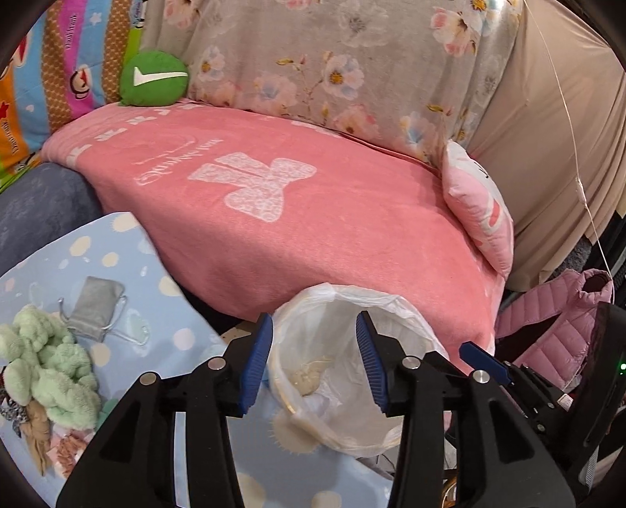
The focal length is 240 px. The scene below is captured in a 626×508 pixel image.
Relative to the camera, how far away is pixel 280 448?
0.654ft

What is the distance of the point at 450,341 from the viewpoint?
14.96 inches

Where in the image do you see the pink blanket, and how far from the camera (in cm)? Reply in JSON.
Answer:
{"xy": [293, 219], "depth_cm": 42.2}

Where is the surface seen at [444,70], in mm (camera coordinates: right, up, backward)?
(460, 642, -570)

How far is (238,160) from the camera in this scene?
529mm

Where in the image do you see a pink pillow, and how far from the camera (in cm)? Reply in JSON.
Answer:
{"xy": [480, 207], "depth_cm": 53.0}

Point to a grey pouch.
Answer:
(96, 309)

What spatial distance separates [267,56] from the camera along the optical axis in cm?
69.3

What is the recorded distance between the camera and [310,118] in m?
0.87

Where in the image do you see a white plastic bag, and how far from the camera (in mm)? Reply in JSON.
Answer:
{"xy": [407, 309], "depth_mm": 362}

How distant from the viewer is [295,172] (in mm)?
552

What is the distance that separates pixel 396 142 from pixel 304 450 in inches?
37.77

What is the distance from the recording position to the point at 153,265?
0.32 meters

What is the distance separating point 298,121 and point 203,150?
497 millimetres

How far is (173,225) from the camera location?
39.5 centimetres

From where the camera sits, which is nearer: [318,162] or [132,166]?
[132,166]

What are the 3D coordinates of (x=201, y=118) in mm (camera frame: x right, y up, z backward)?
(-403, 487, -706)

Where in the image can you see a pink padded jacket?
[556, 333]

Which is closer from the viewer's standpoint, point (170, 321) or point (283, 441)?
point (283, 441)

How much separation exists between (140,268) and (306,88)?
0.84 metres

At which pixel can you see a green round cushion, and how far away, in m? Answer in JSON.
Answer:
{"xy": [153, 79], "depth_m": 0.688}

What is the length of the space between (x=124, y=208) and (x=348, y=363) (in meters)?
0.60
